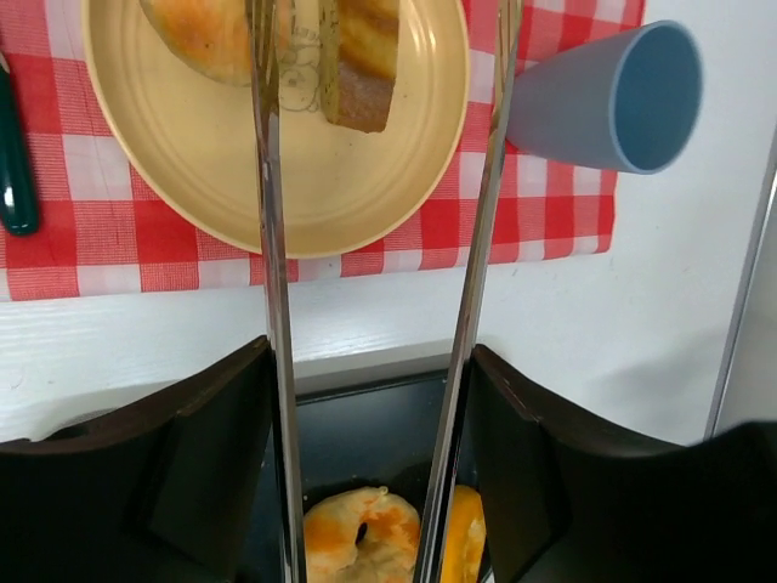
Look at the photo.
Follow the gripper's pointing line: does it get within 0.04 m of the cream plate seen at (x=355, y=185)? no
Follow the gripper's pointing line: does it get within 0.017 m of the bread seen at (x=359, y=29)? no
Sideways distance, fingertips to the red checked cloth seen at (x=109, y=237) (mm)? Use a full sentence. The lateral shift required before the jaws line up with the red checked cloth seen at (x=109, y=237) is 136 mm left.
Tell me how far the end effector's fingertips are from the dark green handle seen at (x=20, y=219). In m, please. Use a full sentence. Measured from the fingertips, the dark green handle seen at (x=20, y=219) is 0.185 m away.
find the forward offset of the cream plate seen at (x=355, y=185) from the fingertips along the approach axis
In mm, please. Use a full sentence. The cream plate seen at (x=355, y=185) lies ahead of the gripper tips, along the gripper axis, by 154 mm.
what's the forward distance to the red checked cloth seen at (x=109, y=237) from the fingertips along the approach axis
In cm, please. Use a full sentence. To be level with the red checked cloth seen at (x=109, y=237), the gripper must still advance 9.2 cm.
